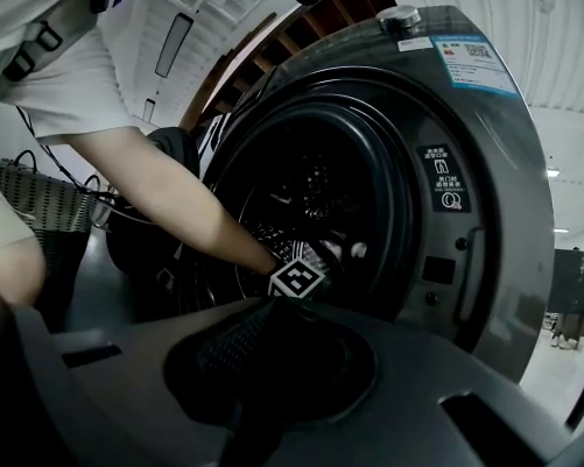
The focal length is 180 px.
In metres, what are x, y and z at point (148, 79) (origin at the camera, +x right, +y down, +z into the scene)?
(-2.594, -2.729, 1.824)

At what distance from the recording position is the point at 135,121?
9.981ft

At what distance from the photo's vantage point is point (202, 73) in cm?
182.1

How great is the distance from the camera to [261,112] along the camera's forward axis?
11.10 inches

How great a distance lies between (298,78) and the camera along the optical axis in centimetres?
21.1

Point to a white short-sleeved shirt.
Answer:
(83, 62)

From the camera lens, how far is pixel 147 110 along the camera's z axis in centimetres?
229.5

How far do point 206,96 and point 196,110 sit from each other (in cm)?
21.3

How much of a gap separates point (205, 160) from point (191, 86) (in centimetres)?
288.5

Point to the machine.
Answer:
(490,190)

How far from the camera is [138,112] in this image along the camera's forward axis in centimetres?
280.9

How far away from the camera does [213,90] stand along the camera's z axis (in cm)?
140.3

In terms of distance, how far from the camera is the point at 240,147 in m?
0.307

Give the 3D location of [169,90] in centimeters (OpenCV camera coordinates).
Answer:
(-228.5, -263.9, 216.1)

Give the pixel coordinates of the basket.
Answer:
(41, 202)

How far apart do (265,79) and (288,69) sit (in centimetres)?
9.1
